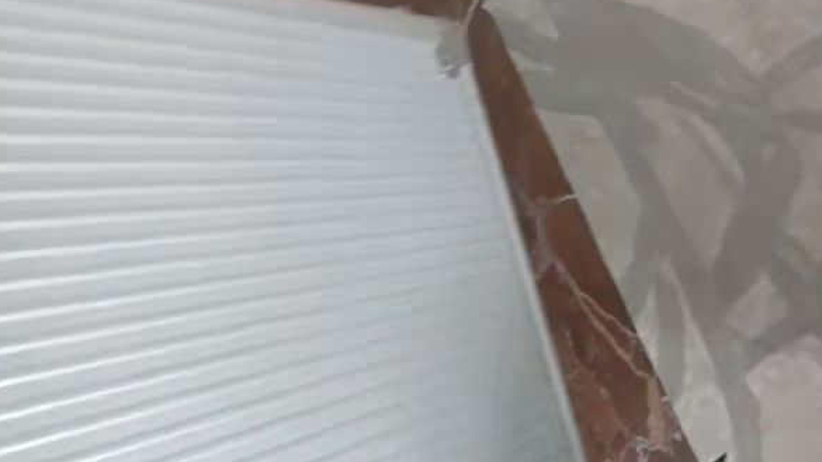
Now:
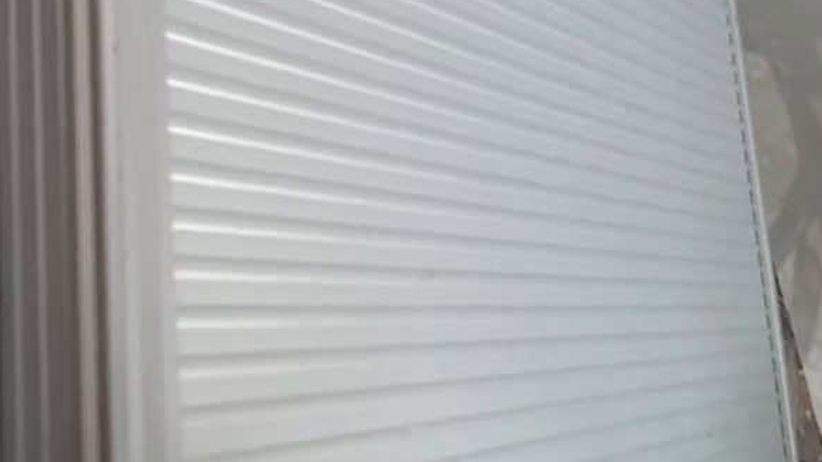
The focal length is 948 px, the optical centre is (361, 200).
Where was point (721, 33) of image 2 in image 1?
[476, 134]
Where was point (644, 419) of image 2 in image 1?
out of view
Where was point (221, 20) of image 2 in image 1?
out of view
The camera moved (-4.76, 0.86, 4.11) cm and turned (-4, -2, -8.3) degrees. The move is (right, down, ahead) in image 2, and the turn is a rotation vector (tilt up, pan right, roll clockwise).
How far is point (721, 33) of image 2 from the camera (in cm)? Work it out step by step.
In image 1: (476, 134)
Lens distortion: small, but non-square pixels can throw off triangulation
Depth ~ 26.1 cm
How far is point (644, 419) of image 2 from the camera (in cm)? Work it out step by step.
In image 1: out of view, so can't triangulate
Depth ~ 18.4 cm
